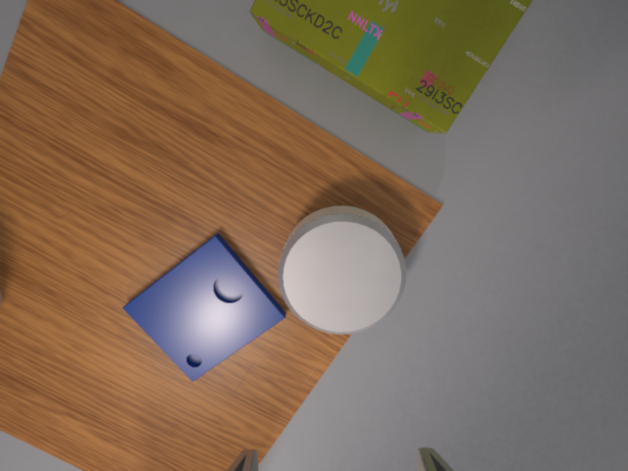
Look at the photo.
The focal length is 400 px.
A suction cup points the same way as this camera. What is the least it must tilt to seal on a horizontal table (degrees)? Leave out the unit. 16
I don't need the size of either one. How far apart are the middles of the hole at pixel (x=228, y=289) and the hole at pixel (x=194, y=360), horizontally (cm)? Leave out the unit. 7
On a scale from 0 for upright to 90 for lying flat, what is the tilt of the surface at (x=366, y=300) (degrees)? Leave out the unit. 90
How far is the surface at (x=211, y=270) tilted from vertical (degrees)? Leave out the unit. 90
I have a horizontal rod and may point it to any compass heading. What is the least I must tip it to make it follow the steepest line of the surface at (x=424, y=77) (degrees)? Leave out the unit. 0
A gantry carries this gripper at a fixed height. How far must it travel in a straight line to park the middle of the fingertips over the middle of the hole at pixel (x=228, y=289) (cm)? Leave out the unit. 8
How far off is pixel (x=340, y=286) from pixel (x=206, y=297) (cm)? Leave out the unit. 10
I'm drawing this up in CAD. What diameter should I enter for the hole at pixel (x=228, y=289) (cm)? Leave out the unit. 2
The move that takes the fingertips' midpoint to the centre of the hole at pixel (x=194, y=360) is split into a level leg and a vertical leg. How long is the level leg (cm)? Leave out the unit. 13
